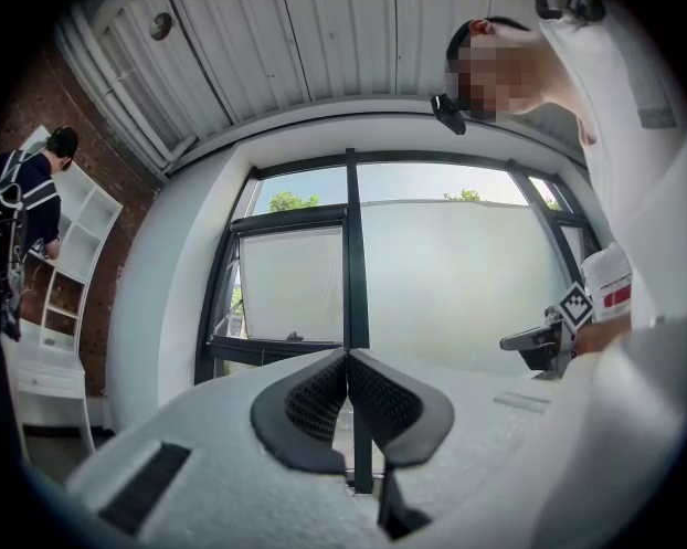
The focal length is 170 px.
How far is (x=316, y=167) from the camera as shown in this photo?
4.371 feet

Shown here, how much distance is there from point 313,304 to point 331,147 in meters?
1.31

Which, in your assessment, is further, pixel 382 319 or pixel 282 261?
pixel 282 261

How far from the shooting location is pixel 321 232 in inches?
43.31

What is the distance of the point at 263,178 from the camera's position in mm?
1396

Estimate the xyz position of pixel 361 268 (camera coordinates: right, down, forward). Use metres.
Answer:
(0.090, -0.027, 0.815)

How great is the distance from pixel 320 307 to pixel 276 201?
99.8 centimetres

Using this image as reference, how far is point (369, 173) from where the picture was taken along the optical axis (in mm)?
1242

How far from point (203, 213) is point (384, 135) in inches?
58.25

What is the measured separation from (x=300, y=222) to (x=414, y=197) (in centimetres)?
83.5

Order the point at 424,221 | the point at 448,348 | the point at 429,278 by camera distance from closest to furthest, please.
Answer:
1. the point at 448,348
2. the point at 429,278
3. the point at 424,221

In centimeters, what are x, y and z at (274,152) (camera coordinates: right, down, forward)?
(-62.3, -108.5, 122.3)

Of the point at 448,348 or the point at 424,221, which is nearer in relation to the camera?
the point at 448,348

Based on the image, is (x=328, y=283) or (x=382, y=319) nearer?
(x=382, y=319)

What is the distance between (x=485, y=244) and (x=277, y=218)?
55.11 inches

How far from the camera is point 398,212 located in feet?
3.46

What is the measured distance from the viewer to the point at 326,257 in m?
1.04

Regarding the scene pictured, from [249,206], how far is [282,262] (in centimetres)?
70.1

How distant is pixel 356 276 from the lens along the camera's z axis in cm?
80.4

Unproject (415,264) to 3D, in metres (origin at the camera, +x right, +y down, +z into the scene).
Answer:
(0.418, -0.056, 0.915)

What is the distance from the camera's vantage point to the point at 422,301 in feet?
2.75

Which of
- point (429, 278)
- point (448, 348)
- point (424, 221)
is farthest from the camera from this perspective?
point (424, 221)

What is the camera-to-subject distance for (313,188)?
4.262 feet
